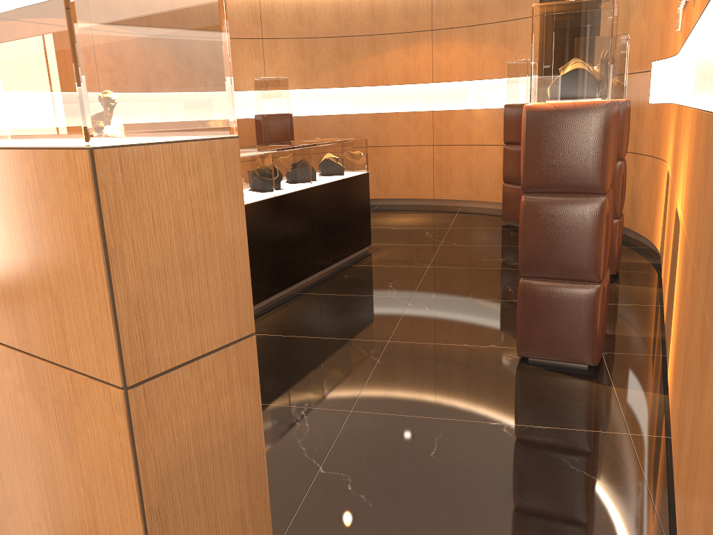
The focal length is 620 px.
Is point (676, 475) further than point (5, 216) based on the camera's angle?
Yes

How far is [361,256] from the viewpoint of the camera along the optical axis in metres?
6.53

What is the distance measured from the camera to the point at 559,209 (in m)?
3.38

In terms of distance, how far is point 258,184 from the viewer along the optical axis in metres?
4.78

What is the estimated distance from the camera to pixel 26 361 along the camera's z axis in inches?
62.3

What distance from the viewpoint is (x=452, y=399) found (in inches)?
129

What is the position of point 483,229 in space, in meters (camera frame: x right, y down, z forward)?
(1.58, -0.47, 7.70)

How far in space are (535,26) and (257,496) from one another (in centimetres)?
272

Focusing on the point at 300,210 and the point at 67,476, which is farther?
the point at 300,210

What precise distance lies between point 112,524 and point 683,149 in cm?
322

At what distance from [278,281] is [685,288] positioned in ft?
10.9

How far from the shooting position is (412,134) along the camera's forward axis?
959cm

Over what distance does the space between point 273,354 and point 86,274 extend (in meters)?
2.71

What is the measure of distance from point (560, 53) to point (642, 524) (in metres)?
2.27

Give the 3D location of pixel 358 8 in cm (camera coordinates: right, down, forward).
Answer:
(4, -391, 930)

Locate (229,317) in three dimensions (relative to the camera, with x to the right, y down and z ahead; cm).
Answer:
(-32, 13, 157)

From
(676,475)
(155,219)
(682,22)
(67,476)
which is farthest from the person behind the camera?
(682,22)

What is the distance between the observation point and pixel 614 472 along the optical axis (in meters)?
2.57

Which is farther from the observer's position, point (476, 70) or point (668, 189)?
point (476, 70)

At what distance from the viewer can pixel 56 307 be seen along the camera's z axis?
1.43 metres

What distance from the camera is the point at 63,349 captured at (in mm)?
1455

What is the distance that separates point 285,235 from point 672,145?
313cm

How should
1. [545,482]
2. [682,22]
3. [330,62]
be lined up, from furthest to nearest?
[330,62] > [682,22] > [545,482]
